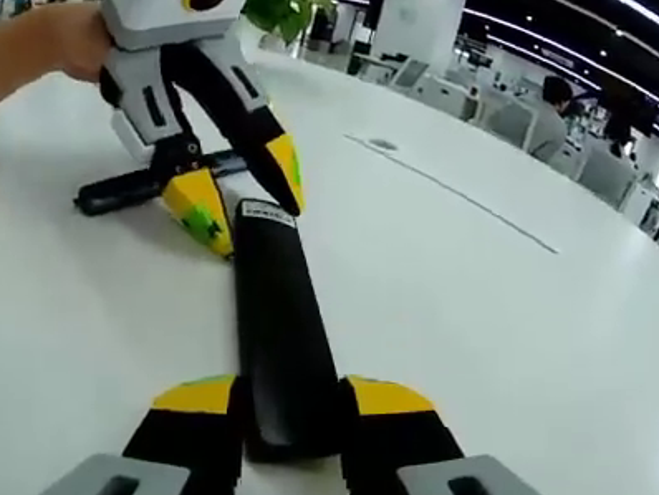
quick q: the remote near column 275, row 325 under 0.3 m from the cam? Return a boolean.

true

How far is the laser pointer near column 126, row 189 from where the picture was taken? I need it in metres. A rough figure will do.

0.19 m, roughly.

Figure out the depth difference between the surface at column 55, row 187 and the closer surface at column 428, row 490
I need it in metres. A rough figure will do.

The surface at column 55, row 187 is 0.13 m farther back.

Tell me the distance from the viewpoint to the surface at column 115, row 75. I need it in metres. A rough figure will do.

Looks like 0.14 m.

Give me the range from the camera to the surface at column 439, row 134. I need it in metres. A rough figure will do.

Estimated at 0.62 m.

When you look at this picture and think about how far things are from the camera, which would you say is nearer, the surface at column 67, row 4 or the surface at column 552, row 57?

The surface at column 67, row 4 is closest.

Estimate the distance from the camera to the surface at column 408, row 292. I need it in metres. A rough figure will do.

Roughly 0.20 m.

